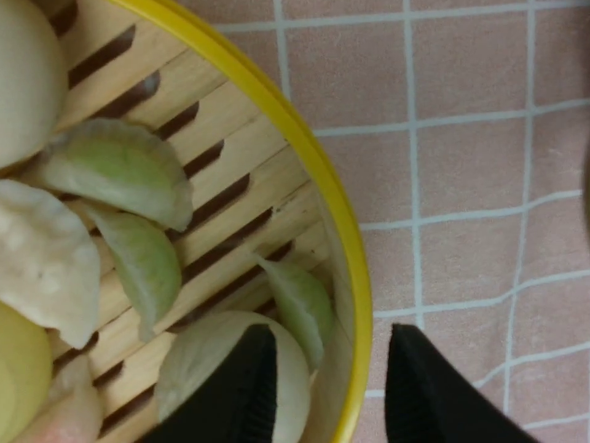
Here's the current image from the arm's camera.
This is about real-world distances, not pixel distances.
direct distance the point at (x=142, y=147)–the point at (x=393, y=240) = 0.11 meters.
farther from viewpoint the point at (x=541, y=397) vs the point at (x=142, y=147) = The point at (x=541, y=397).
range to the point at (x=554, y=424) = 0.27 meters.
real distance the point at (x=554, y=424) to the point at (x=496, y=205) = 0.12 meters.
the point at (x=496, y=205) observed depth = 0.23 meters.
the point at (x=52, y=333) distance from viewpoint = 0.18 meters.
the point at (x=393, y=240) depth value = 0.22 meters.
